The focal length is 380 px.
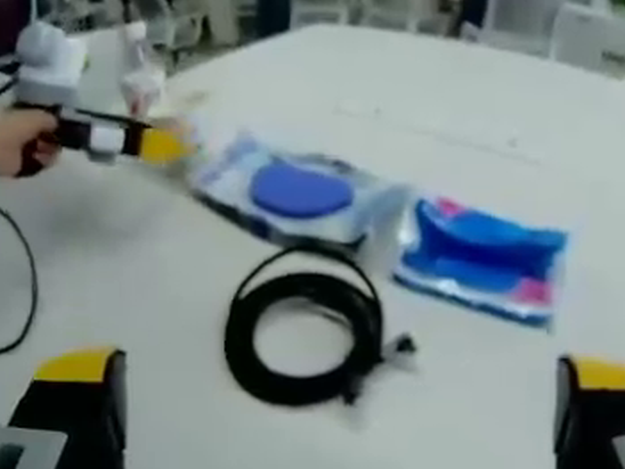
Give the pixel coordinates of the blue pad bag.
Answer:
[298,191]

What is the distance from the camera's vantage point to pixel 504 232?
306 mm

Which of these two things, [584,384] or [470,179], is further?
[470,179]

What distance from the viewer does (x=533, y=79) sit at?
62.9cm

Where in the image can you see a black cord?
[34,291]

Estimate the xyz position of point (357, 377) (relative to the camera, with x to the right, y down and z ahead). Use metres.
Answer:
(0.025, 0.085, 0.212)

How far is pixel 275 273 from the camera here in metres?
0.302

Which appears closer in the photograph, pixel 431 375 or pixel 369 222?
pixel 431 375

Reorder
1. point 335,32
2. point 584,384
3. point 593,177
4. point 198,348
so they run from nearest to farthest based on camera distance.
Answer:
1. point 584,384
2. point 198,348
3. point 593,177
4. point 335,32

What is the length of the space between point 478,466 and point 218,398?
0.533ft

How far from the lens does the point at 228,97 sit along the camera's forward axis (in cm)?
61.4

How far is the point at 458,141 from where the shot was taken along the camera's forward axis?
1.449 ft

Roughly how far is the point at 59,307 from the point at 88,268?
5.1 centimetres

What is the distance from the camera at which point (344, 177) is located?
381mm

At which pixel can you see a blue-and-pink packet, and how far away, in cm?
[483,254], 27.5 cm

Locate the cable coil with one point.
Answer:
(305,332)

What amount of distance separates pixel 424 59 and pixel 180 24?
2.936 metres

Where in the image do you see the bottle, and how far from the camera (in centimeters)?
(141, 79), 38.8 centimeters

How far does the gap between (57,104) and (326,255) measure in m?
0.280

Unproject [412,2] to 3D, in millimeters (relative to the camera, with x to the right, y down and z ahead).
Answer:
(686, -1607, 2213)

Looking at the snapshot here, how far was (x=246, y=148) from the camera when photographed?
419mm

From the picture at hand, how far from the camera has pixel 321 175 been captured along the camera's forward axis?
0.382 meters
